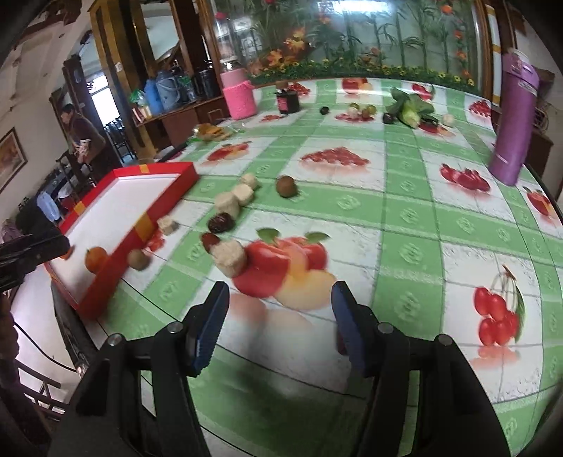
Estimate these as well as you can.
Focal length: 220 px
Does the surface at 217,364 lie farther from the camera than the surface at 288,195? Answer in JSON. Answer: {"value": false}
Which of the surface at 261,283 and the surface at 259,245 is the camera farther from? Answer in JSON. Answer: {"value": "surface at 259,245"}
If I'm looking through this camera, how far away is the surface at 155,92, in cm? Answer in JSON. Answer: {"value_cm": 126.9}
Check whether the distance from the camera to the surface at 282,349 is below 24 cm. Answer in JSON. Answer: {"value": true}
